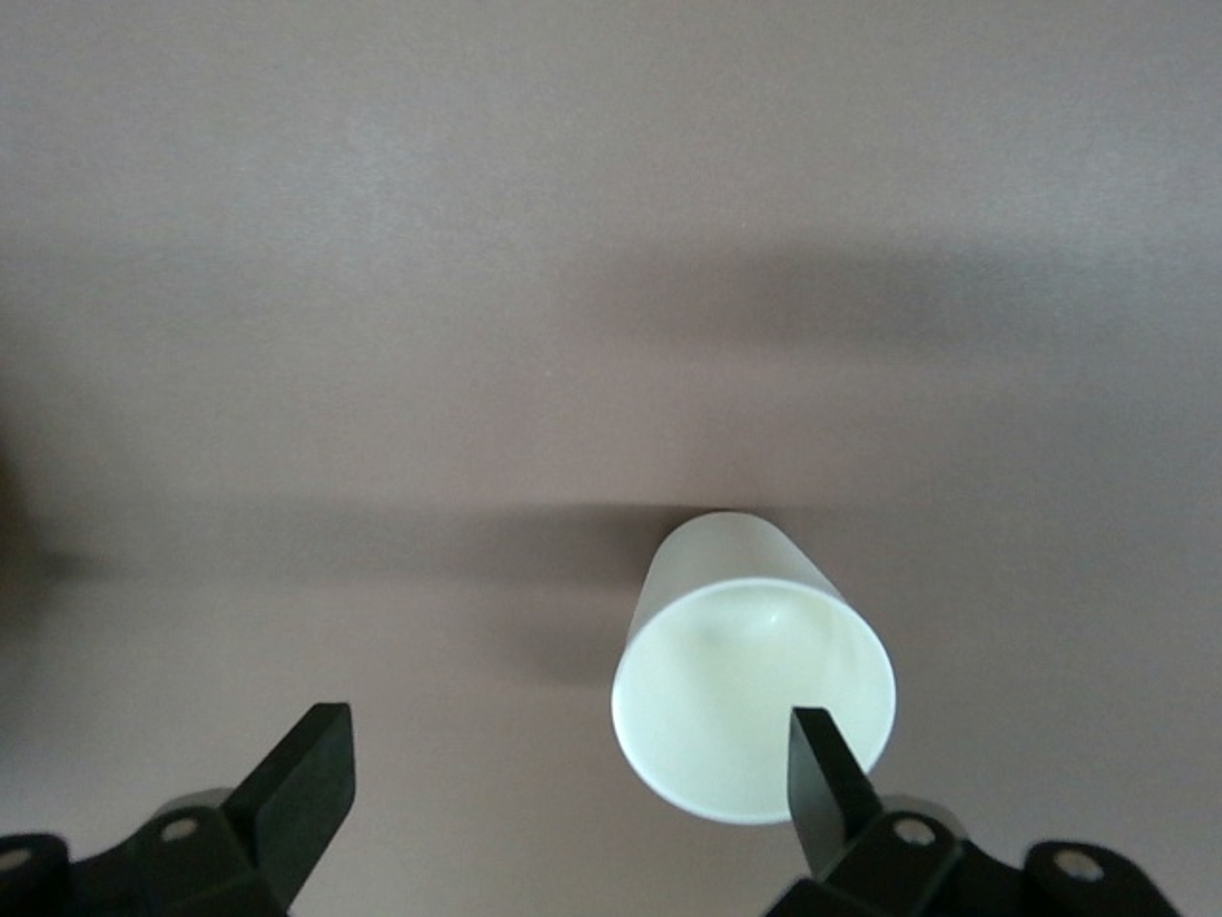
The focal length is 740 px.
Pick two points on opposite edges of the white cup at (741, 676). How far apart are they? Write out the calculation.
True size ≈ 7.7 cm
Opposite edges: (636, 769), (837, 592)
Size in the image = √((837 - 636)² + (769 - 592)²) = 268 px
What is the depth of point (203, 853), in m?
0.099
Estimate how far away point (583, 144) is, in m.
0.238
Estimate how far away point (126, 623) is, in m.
0.291
